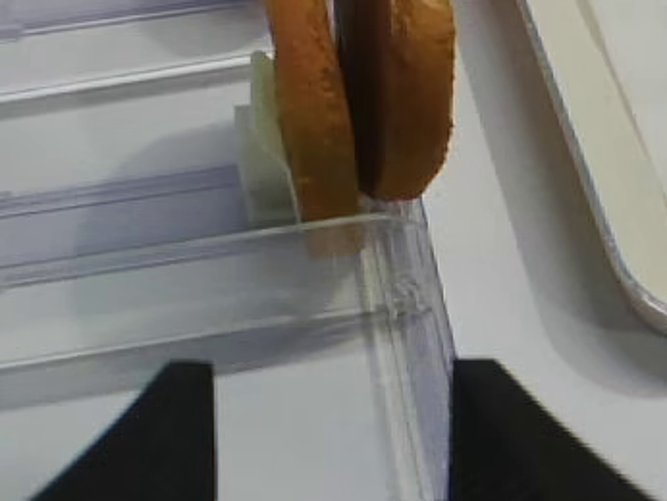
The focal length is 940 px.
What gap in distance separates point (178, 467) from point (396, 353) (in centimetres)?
21.4

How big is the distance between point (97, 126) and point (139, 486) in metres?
0.298

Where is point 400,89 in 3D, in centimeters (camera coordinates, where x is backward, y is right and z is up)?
(-24.4, 1.7, 4.2)

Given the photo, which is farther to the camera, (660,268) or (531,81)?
(531,81)

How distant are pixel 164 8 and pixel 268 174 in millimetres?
117

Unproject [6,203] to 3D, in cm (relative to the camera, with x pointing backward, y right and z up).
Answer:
(-34.9, -12.1, 1.8)

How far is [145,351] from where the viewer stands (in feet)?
1.030

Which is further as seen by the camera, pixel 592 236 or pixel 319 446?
pixel 592 236

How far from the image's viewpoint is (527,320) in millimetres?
312

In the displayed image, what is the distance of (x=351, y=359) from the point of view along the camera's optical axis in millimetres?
308

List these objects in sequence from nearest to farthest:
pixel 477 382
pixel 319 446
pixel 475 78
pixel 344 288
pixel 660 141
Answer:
pixel 477 382 → pixel 319 446 → pixel 344 288 → pixel 660 141 → pixel 475 78

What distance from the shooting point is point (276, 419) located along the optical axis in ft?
0.980

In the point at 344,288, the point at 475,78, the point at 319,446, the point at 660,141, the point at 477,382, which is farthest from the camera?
the point at 475,78

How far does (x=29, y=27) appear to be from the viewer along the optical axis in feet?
1.303

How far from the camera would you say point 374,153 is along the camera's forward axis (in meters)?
0.267

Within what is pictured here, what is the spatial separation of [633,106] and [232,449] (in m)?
0.192

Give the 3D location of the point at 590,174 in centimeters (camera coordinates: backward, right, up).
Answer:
(-31.8, 8.7, 2.6)

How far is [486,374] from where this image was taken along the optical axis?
11.2 centimetres

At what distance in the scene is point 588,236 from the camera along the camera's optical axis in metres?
0.328

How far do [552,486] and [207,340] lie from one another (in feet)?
0.779

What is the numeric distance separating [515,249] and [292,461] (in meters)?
0.105

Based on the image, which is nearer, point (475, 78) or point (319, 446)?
point (319, 446)

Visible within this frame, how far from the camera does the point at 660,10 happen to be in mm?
376
